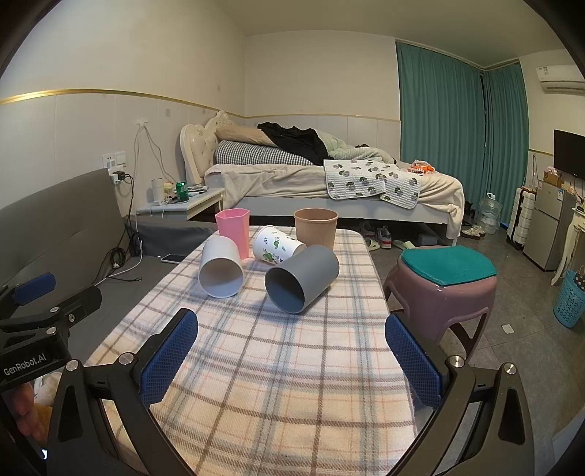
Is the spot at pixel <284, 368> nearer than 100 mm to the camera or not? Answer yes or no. no
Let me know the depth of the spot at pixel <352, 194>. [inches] 56.4 in
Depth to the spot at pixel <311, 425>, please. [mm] 156 mm
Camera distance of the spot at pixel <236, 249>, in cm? 37.7 cm
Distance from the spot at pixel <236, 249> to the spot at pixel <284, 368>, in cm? 21.9 cm
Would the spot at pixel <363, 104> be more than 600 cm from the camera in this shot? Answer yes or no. no
